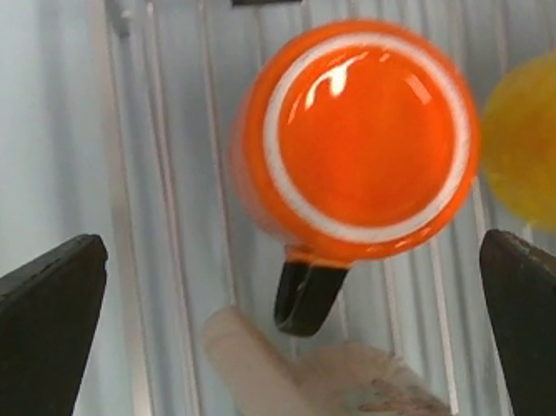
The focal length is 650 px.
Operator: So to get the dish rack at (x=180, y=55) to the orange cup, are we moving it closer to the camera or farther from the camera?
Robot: closer
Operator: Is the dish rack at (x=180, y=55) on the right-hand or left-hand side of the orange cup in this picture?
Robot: left
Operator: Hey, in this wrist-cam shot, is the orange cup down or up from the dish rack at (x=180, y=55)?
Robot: down
